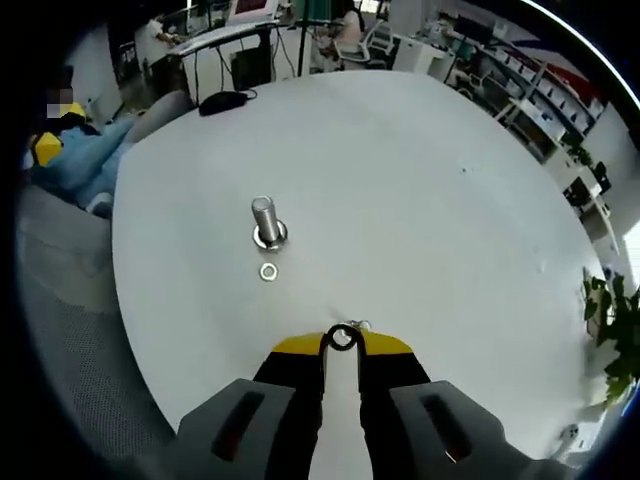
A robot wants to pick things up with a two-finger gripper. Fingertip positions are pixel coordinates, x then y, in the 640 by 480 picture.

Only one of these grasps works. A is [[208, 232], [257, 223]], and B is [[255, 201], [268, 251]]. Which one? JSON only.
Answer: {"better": "B", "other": "finger_hits_object"}

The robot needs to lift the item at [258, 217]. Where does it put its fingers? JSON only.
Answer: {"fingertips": [[241, 229], [294, 220]]}

